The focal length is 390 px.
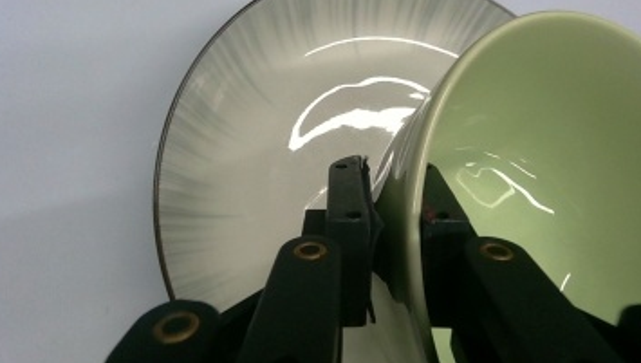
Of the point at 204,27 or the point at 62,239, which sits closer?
the point at 62,239

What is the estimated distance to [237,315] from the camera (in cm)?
6.7

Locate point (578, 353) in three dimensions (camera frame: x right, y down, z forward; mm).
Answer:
(32, 21, 47)

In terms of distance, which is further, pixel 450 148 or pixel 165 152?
pixel 450 148

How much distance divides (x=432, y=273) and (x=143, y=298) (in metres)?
0.101

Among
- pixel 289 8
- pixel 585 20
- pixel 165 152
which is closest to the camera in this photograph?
pixel 585 20

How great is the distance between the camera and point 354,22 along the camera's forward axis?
0.531ft

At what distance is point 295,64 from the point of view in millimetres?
155

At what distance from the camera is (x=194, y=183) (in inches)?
5.03

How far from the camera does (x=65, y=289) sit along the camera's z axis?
12.9 centimetres

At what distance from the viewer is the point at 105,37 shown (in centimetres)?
14.9

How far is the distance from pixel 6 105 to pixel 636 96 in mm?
191

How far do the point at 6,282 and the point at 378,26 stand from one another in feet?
0.526

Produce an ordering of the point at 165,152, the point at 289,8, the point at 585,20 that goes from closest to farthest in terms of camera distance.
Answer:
the point at 585,20
the point at 165,152
the point at 289,8

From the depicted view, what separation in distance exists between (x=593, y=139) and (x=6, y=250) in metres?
0.185

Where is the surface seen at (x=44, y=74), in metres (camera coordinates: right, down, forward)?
(-0.097, -0.038, 0.141)

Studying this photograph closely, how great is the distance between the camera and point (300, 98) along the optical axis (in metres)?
0.156

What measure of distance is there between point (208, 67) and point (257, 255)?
0.066m

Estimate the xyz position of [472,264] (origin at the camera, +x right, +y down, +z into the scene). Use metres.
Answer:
(0.026, 0.014, 0.066)

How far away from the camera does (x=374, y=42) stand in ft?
0.547

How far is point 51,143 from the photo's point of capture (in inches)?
5.38

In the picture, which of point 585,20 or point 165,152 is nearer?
point 585,20

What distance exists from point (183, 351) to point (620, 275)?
13.5cm
